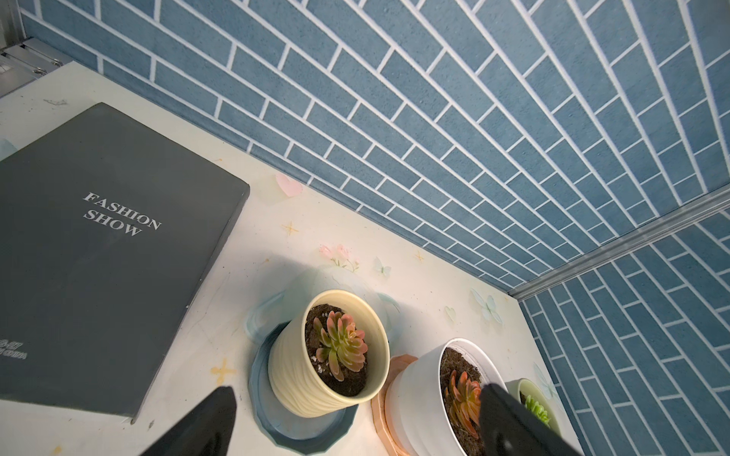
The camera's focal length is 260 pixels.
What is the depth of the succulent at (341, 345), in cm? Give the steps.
Actual span: about 4.2 cm
Opposite edges: (324, 347), (365, 344)
Span in the image = sqrt((365 - 324)^2 + (347 - 344)^2) = 41 px
Distance from the camera = focal length * actual span / span in the image = 260 * 4.2 / 41 = 26.6 cm
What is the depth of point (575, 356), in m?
0.711
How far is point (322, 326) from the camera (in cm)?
26.8
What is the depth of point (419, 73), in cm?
39.3
